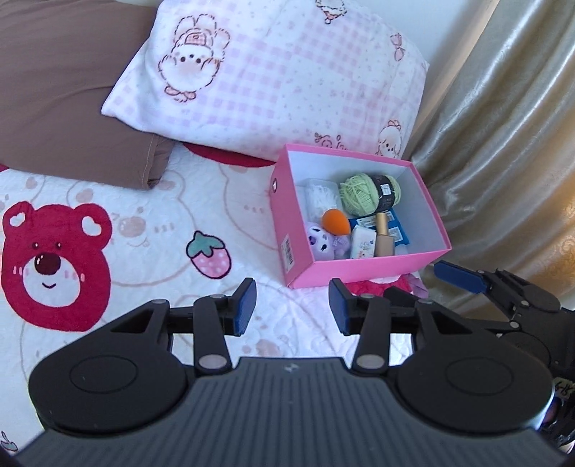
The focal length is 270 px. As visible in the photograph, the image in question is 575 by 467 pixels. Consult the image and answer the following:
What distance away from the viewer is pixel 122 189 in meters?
0.389

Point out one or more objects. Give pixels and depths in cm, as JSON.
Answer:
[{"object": "bedspread", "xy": [151, 229], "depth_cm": 37.7}]

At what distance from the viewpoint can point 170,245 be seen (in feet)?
1.237

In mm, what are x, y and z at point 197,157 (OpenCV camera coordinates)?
(-172, -120, 471)

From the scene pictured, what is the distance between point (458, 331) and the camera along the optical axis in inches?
2.68

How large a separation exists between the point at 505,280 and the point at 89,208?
553 millimetres

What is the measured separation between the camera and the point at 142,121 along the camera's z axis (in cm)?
35.8

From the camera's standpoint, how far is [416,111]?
59.1 centimetres

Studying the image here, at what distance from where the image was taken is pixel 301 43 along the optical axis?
40.6 centimetres

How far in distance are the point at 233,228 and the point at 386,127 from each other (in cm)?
40.3

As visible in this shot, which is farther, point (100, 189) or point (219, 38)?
point (100, 189)

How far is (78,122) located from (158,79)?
160 millimetres

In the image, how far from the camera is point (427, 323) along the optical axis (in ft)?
0.241

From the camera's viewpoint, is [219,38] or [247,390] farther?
[219,38]

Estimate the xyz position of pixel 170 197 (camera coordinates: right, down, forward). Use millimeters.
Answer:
(-199, -40, 414)

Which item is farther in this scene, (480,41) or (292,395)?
(480,41)

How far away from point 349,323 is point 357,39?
53.8 cm

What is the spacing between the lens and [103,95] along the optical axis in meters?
0.322
